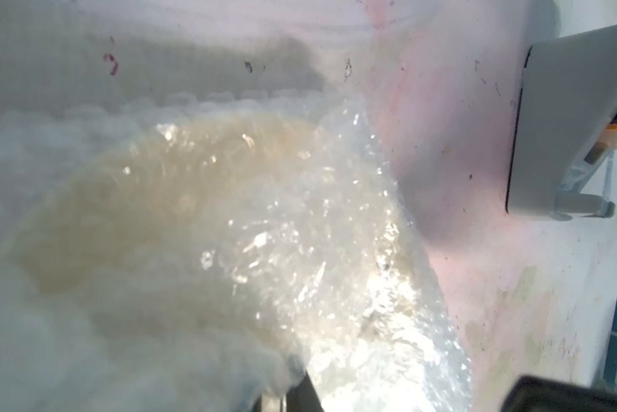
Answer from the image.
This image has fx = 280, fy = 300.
How far ahead along the tool axis is the grey tape dispenser located at <576, 118> from the TCP? Measure in millimeters.

Roughly 111 mm ahead of the tips.

Across and up/down, how far is the grey tape dispenser located at <576, 118> from where the TCP is pointing? Measure in millimeters.

Just 185 mm right and 49 mm up.

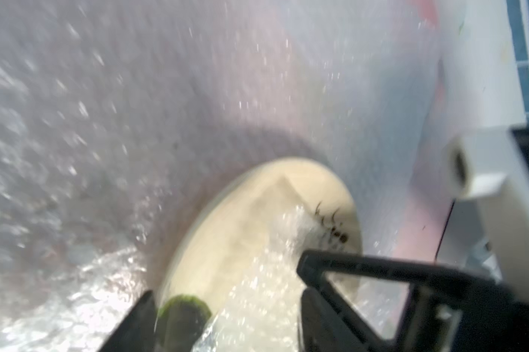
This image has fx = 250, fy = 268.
How far ahead along the tool axis is the plate located at <250, 220> from the TCP? Measure in millimeters.

Roughly 34 mm ahead of the tips.

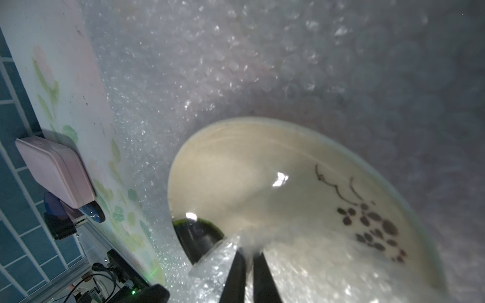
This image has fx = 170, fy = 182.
How far ahead along the tool axis is the small round cream plate located at <249, 178> from the TCP? Measure in millimeters.

Roughly 13 mm ahead of the tips.

